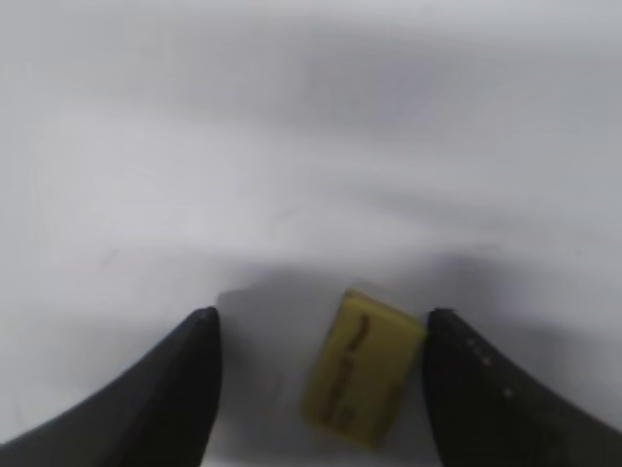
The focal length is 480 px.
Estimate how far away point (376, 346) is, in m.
0.114
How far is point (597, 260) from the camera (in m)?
0.118
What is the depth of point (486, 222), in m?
0.120
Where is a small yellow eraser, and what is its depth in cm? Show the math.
Pixel: (364, 380)
Endpoints: (336, 435), (389, 307)
Apparent size = √((389 − 336)² + (435 − 307)²) = 139 px
Real size ≈ 3.3 cm
Distance from the camera = focal length × real size / apparent size = 480 × 3.3 / 139 = 11.4 cm
